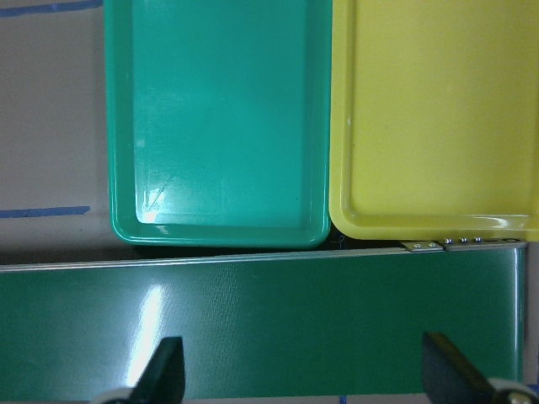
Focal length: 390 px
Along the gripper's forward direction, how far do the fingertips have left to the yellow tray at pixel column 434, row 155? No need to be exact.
30 centimeters.
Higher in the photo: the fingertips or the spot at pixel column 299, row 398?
The fingertips.
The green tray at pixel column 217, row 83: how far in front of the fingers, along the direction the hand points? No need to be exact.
31 centimeters.
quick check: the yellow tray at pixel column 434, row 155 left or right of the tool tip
Right.
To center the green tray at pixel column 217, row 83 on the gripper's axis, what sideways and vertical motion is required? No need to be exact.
Left by 7 centimeters and up by 16 centimeters.
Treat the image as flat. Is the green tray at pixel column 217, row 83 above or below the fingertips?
Above.
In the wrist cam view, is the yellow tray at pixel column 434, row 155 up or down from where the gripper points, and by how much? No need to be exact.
Up by 8 centimeters.
